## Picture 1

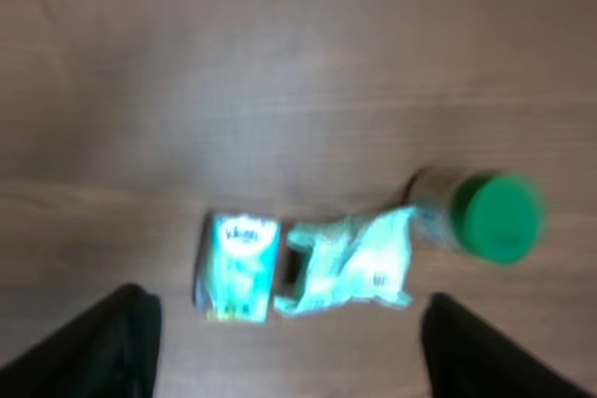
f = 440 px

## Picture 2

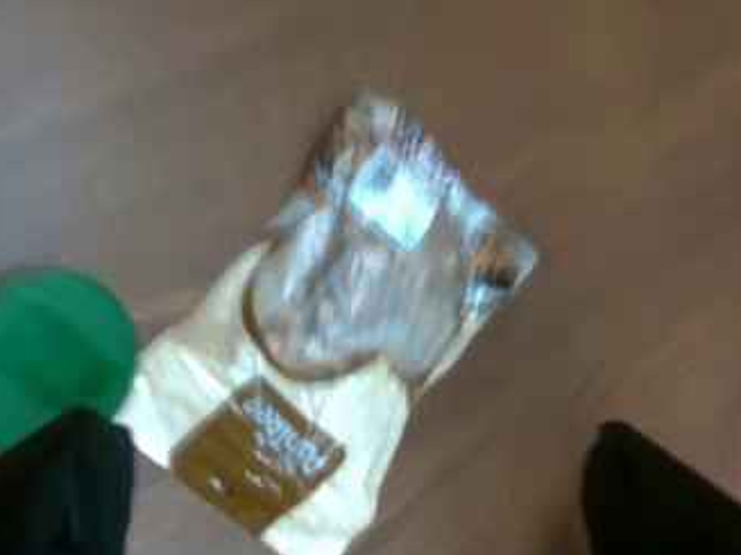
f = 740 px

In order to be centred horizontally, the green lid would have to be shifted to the right.
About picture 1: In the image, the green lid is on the right.
